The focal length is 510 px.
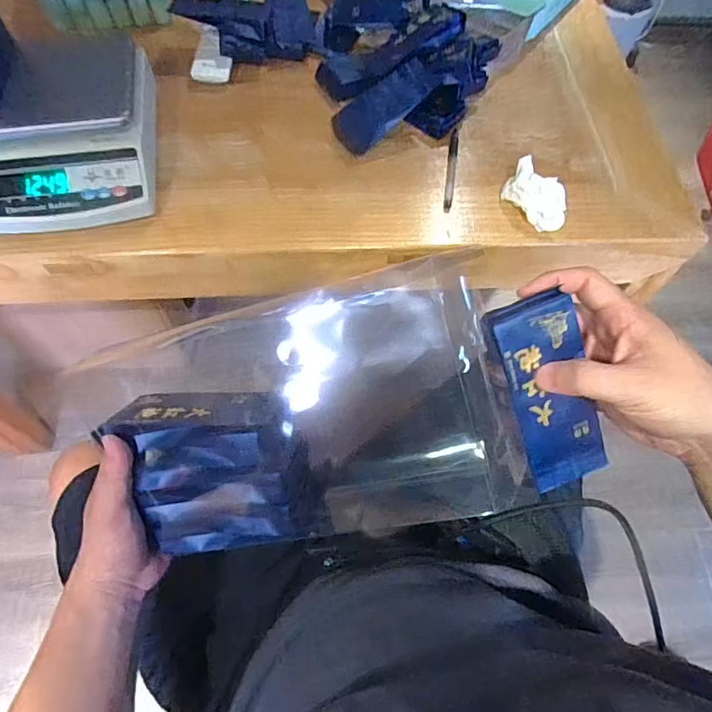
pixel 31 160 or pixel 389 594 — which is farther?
pixel 31 160

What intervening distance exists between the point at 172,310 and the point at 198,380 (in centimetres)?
24.6

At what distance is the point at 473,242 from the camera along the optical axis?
607mm

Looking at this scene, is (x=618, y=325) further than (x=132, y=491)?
No

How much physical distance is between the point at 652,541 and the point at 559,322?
1.06 metres

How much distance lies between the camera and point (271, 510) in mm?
377

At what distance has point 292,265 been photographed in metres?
0.61

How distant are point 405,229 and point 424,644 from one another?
0.43 m

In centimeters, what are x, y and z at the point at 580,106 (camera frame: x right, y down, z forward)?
(31.8, -35.3, 72.7)

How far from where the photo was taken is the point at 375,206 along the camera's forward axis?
24.30 inches

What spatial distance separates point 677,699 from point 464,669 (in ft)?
0.35

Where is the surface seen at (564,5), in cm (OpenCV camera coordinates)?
(32.5, -54.6, 80.1)

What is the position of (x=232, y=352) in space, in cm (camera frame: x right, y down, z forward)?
(-29.9, -1.0, 124.6)

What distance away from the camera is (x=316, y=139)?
2.128 ft

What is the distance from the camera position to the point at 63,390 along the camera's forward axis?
122.3 centimetres

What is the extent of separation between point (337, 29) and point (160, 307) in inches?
24.36

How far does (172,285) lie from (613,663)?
0.55 metres

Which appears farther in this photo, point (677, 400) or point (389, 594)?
point (389, 594)

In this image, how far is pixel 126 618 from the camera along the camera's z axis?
39.8cm

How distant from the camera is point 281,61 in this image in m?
0.72

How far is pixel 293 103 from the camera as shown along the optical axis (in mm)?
678

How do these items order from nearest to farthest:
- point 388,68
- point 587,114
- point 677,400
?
point 677,400
point 388,68
point 587,114

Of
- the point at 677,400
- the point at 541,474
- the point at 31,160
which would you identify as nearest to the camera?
the point at 677,400
